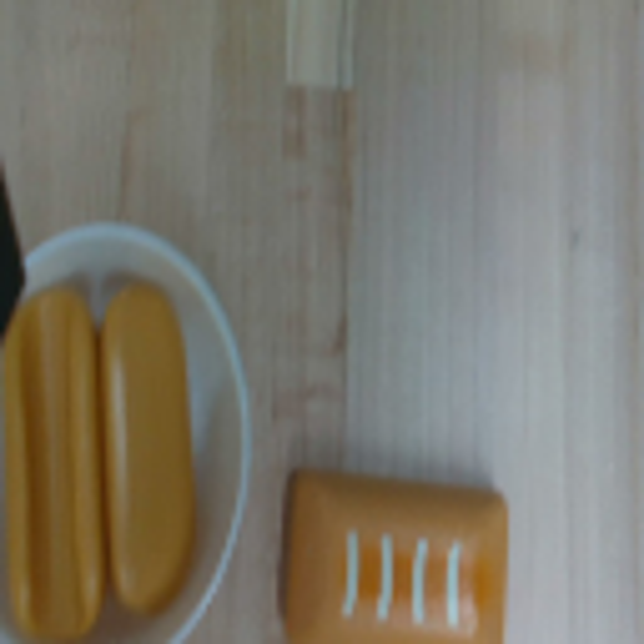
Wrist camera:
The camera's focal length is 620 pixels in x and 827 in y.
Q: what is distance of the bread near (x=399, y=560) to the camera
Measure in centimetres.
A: Somewhere near 26.2 centimetres.
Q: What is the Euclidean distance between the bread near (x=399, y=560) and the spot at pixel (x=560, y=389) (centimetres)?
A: I'd say 9.4 centimetres.
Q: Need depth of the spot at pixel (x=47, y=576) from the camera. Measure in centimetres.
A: Around 25.2 centimetres.
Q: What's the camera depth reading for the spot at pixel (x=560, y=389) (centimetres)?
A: 28.3 centimetres from the camera.
